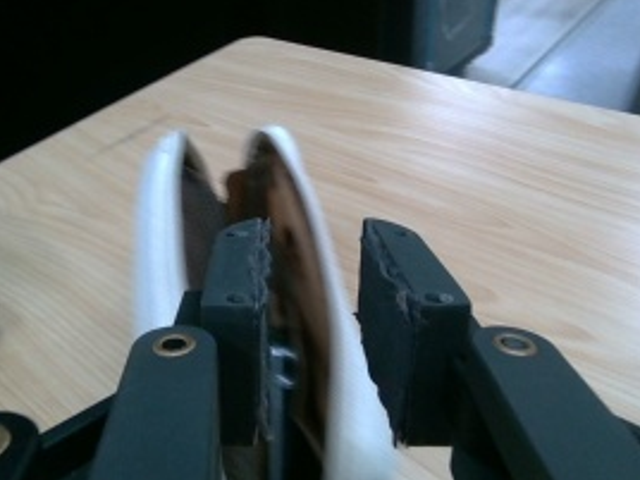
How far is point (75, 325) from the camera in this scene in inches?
11.89

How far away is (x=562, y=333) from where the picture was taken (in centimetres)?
28.4

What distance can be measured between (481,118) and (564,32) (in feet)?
6.396

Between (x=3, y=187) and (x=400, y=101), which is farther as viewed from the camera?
(x=400, y=101)

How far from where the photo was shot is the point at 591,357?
27.2 centimetres

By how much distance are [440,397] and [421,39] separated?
155.1cm

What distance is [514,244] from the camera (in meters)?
0.336

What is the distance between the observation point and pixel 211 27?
1310mm

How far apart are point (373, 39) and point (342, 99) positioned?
101.5 cm

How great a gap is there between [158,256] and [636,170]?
1.159 ft

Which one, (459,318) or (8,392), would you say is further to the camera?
(8,392)

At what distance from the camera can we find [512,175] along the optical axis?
391mm

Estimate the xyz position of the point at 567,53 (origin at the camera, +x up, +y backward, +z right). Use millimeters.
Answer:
(671, -1937, 883)

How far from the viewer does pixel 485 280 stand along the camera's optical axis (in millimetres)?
314

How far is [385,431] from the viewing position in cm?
14.3

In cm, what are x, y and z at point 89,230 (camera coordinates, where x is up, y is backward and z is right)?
(0.7, -37.0, -17.1)

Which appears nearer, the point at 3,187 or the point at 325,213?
the point at 325,213

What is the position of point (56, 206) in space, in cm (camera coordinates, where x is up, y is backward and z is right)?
(2.7, -39.6, -21.1)

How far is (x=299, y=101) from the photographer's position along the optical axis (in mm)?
503

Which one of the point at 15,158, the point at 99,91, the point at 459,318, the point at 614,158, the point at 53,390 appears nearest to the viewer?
the point at 459,318

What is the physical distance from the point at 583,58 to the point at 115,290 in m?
2.005

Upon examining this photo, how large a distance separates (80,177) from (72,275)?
0.125 metres

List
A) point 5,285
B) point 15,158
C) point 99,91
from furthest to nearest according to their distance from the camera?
1. point 99,91
2. point 15,158
3. point 5,285
